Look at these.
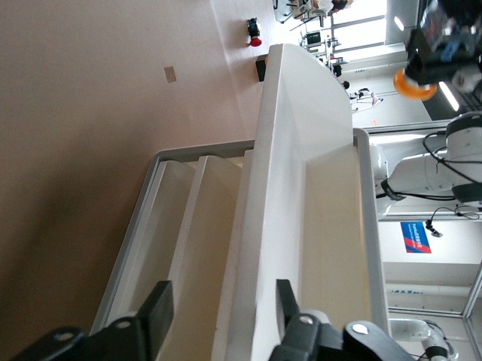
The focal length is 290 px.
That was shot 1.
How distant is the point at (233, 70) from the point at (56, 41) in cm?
52 centimeters
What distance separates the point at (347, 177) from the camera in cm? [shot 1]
32 centimeters
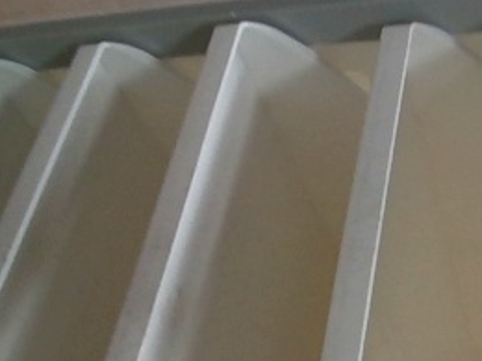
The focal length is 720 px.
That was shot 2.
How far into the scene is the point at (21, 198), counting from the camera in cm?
28 centimeters
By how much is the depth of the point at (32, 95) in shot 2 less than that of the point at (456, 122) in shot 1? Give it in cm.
23 centimeters
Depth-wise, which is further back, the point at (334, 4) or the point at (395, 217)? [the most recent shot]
The point at (334, 4)
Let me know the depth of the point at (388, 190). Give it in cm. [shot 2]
23 centimeters
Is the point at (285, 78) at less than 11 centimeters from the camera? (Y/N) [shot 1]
N
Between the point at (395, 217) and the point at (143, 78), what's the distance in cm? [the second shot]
14 centimeters
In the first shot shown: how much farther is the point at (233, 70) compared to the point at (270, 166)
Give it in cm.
56 centimeters
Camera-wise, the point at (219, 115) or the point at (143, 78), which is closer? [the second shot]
The point at (219, 115)
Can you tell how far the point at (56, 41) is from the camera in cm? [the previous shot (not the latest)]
29 centimeters
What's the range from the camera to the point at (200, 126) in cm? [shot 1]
56 centimeters
